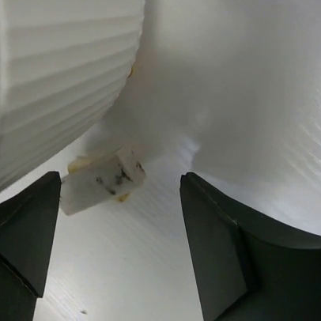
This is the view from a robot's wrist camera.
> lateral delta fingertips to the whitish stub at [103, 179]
Left: 0.8 cm
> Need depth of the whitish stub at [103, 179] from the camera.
15.6 cm
